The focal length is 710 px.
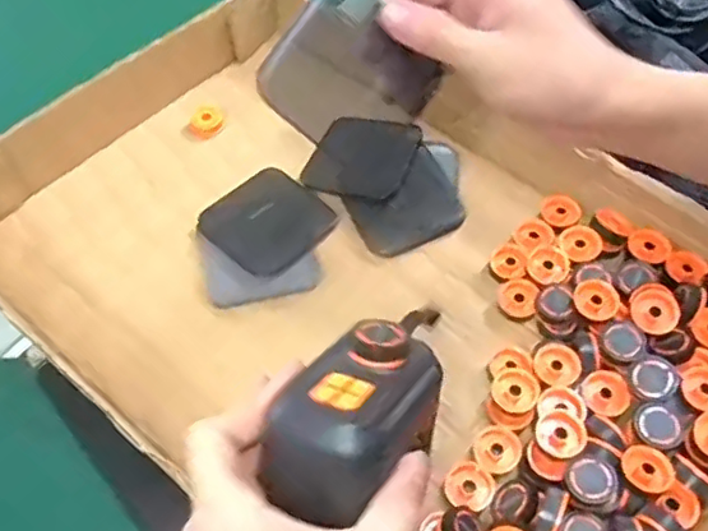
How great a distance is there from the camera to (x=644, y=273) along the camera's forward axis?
0.43 meters

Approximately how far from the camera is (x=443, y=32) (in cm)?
32.7

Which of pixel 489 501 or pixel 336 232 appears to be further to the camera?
pixel 336 232

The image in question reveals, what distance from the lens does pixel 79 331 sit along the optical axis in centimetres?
44.1

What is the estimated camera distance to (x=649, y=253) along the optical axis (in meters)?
0.44

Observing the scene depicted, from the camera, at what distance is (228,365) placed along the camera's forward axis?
431 mm

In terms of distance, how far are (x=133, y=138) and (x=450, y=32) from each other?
291 millimetres

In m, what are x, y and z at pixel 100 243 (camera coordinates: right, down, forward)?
(-0.171, -0.015, 0.484)

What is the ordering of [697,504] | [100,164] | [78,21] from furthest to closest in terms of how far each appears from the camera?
[78,21]
[100,164]
[697,504]

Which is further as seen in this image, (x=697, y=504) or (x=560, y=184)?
(x=560, y=184)

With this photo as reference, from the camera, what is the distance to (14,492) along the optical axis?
411 millimetres

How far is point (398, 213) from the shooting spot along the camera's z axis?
1.605 feet

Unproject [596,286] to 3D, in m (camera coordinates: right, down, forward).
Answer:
(0.145, 0.013, 0.424)

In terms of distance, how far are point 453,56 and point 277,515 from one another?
213 millimetres

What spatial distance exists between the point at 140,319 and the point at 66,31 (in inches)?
22.61

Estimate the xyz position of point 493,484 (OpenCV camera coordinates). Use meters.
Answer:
(0.076, 0.119, 0.386)

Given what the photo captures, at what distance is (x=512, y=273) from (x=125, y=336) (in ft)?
0.80

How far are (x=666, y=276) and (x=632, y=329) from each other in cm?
5.4

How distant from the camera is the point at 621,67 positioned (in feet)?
1.06

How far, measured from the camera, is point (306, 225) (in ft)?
1.59

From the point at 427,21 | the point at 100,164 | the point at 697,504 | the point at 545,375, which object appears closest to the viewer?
the point at 427,21

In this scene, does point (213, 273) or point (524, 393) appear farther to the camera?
point (213, 273)

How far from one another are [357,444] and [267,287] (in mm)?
204
